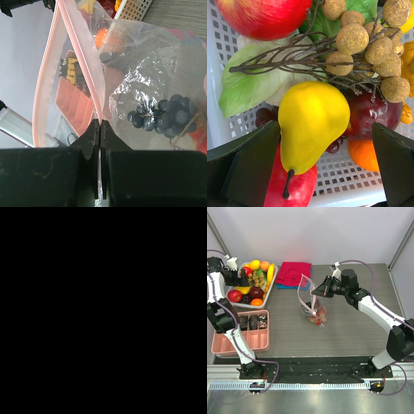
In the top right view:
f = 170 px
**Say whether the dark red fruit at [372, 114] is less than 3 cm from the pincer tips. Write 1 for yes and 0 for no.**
0

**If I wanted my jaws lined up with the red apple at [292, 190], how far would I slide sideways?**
0.030 m to the left or so.

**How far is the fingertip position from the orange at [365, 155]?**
About 0.112 m from the orange at [365, 155].

